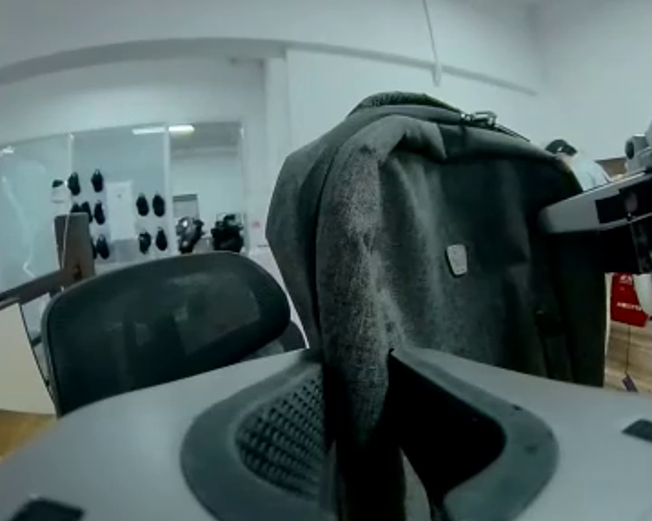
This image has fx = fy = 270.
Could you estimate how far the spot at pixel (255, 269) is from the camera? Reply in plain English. In camera coordinates, the spot at pixel (255, 269) has a depth of 42.4 cm.
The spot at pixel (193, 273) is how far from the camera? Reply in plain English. Relative to the camera, the spot at pixel (193, 273) sits at a depth of 35.8 cm.
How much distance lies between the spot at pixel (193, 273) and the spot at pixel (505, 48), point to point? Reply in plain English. The Euclidean distance from the spot at pixel (193, 273) to the spot at pixel (505, 48) measures 283.0 cm.
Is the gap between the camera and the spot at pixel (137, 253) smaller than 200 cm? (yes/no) no
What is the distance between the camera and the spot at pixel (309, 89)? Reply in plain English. Seen from the camera, the spot at pixel (309, 89) lies at a depth of 138.2 cm.
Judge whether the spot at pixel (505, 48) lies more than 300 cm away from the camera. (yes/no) no
